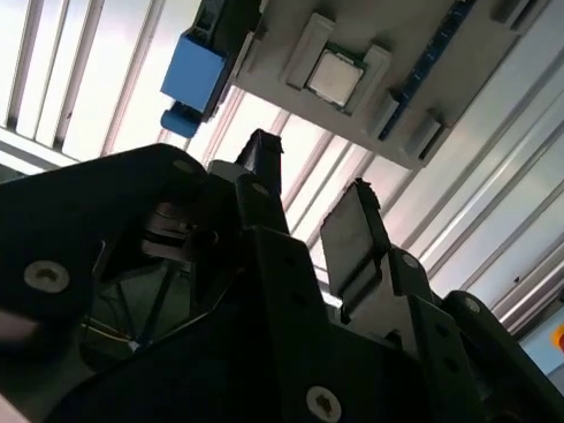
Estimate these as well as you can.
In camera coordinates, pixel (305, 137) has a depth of 38 cm.
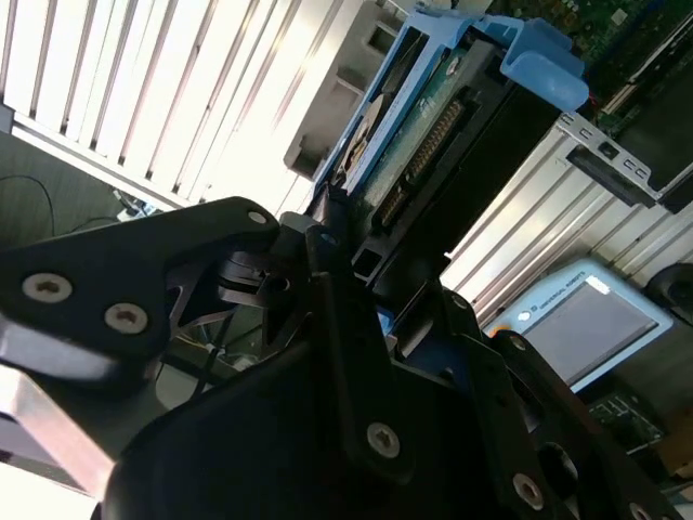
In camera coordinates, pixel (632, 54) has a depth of 43 cm.
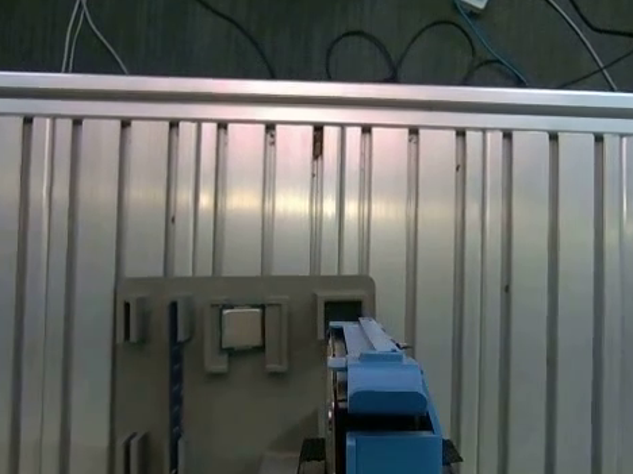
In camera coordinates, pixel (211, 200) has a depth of 45 cm.
